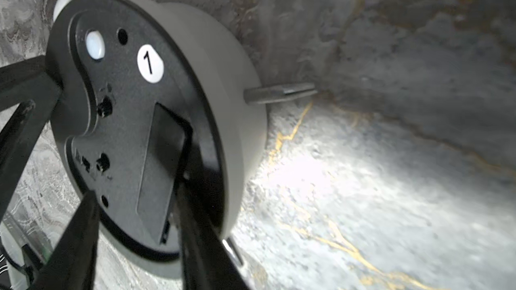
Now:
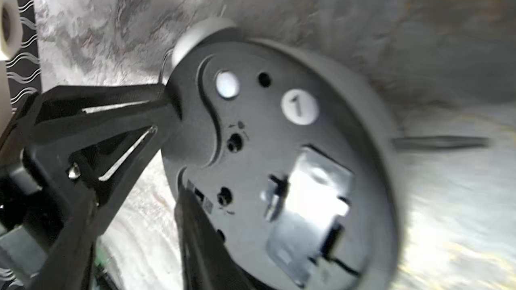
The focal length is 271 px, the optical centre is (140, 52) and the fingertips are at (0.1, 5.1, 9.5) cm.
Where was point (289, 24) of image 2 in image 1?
[226, 21]
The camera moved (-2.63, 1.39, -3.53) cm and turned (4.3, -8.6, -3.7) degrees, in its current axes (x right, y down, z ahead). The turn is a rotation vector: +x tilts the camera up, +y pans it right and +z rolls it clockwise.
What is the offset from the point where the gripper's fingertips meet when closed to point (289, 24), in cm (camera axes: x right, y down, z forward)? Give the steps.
Same point in image 1: (226, 21)
Lens distortion: small
Corrected for the turn = (226, 21) rotated by (-4.3, 8.6, 3.7) degrees = (274, 47)
Disparity in y = 47 - 24 = 23 px
Pixels from centre = 47 - 52 = -5 px
Depth = (focal length × move down - pixels from centre × move ahead) / disparity = (271 × 1.39 - (-5) × (-3.53)) / 23 = (376.69 - 17.65) / 23 = 359.04 / 23 = 15.6 cm
Right of the camera = (x - centre x) × depth / focal length = (289 - 140) × 15.6 / 271 = 8.6 cm
Down from the camera = (y - centre y) × depth / focal length = (24 - 52) × 15.6 / 271 = -1.6 cm
From the fingertips = (right, down, depth) - fingertips = (8.6, -1.6, 15.6) - (0.1, 5.1, 9.5) = (8.5, -6.7, 6.1) cm
Is that point where the fingertips would close? no
